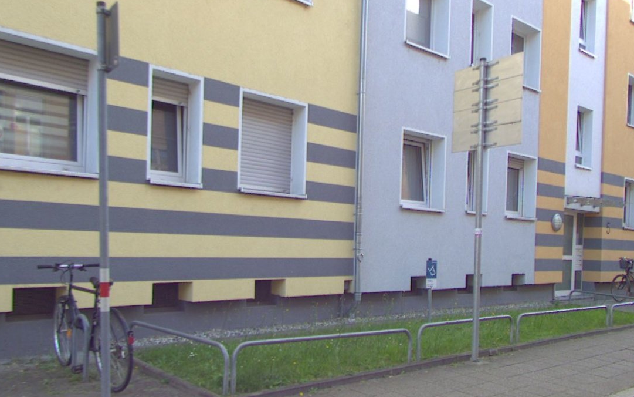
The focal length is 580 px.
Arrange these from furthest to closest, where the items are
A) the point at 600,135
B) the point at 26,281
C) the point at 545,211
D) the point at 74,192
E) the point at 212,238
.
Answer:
the point at 600,135 > the point at 545,211 > the point at 212,238 > the point at 74,192 > the point at 26,281

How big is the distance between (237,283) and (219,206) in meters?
1.04

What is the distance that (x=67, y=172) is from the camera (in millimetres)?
6168

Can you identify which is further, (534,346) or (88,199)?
(534,346)

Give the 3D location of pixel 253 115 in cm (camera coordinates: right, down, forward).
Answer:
(-93, -114, 844)

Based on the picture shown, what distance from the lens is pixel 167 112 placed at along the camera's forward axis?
26.2 ft

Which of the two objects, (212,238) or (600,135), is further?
(600,135)

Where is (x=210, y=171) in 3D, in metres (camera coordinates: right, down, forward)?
(-1.39, -0.33, 7.52)

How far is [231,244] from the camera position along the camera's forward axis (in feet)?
25.4

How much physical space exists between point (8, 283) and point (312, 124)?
476 cm

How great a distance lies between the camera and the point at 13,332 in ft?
19.4

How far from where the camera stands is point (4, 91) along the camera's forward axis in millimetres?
6249

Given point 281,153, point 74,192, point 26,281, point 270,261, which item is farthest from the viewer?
point 281,153

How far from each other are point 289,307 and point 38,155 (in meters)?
3.31

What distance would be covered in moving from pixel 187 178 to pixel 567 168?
10.00 meters

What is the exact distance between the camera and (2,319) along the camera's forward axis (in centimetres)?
580

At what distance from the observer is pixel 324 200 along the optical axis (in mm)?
8993

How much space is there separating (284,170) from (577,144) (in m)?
9.03

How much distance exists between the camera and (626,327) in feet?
33.5

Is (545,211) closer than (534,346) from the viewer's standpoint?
No

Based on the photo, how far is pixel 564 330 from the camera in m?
9.00

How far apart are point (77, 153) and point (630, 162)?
15067 mm

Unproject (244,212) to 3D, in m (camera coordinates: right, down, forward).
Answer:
(-0.99, 0.19, 7.91)
